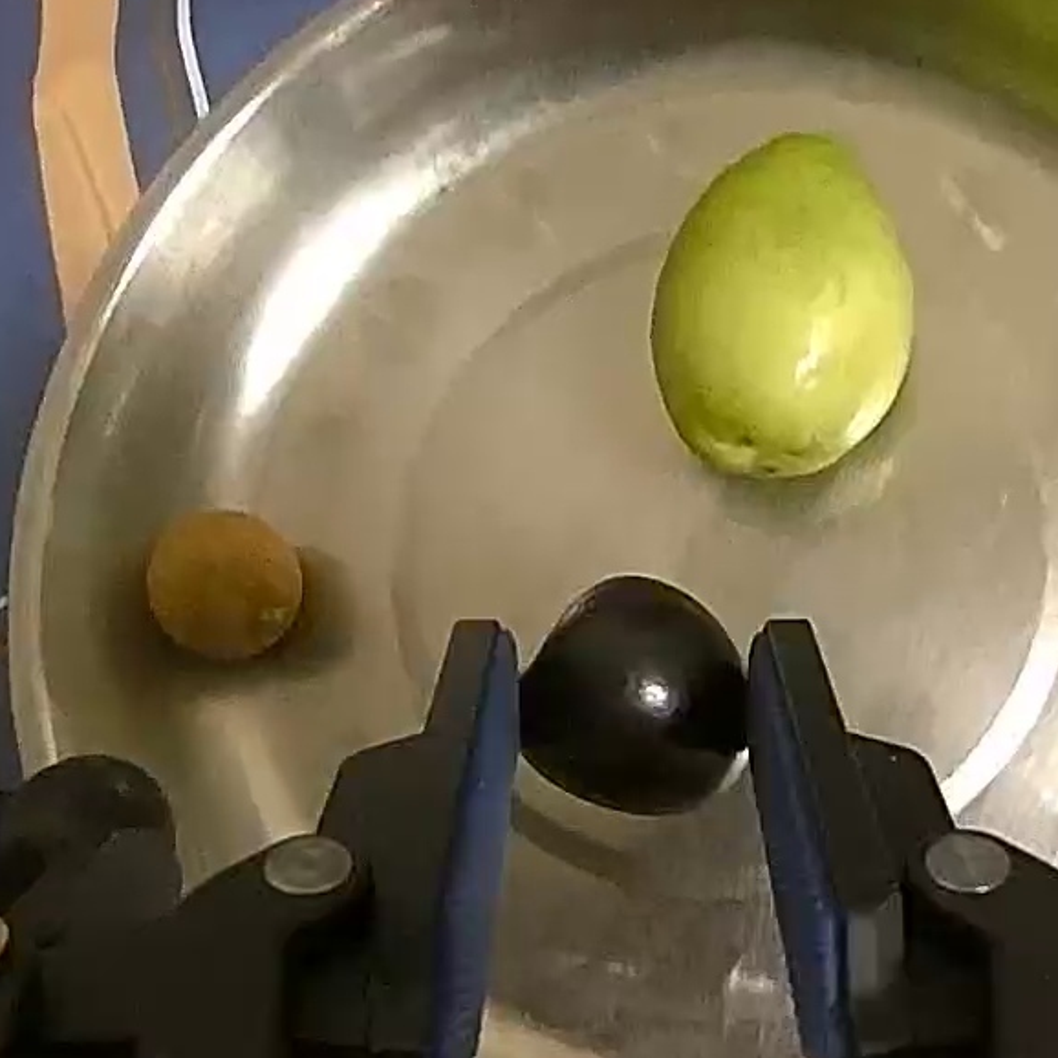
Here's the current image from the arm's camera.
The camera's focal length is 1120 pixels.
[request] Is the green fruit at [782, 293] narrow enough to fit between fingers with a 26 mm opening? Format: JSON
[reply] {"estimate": false}
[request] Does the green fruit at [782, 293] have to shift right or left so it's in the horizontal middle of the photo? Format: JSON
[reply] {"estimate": "left"}
